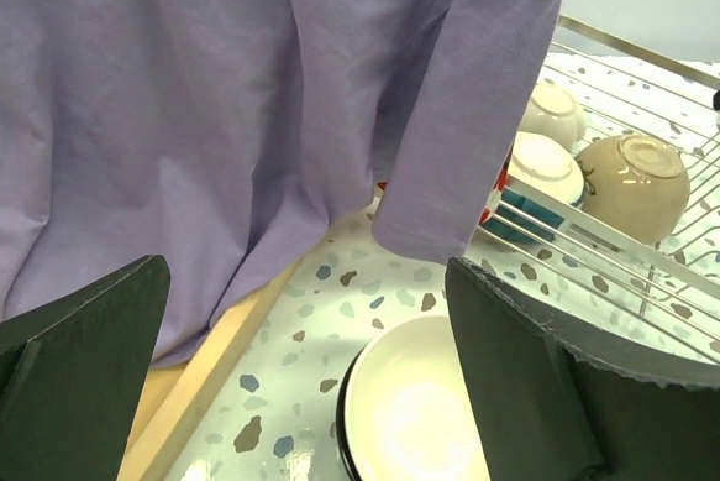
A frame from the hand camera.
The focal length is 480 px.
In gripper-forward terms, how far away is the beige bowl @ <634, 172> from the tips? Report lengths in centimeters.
22.1
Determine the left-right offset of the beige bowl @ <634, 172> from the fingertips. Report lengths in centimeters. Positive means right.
28.8
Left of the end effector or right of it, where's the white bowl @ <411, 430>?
right
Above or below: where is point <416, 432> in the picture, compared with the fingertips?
below
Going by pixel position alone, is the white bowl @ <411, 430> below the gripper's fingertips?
yes
